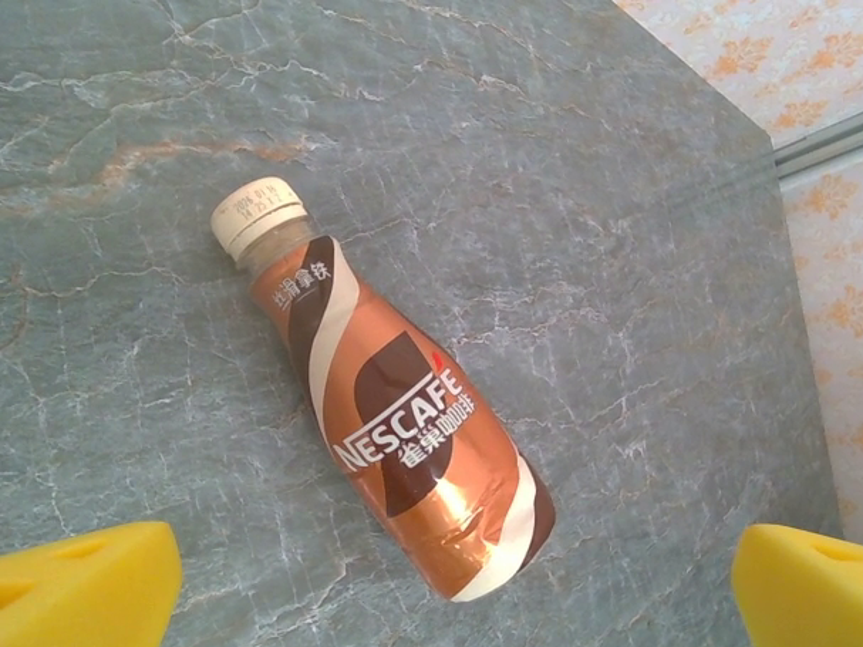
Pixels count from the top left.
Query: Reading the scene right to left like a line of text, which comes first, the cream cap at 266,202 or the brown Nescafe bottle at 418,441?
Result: the brown Nescafe bottle
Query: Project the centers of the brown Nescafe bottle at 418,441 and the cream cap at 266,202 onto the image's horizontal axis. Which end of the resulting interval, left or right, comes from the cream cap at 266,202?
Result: left
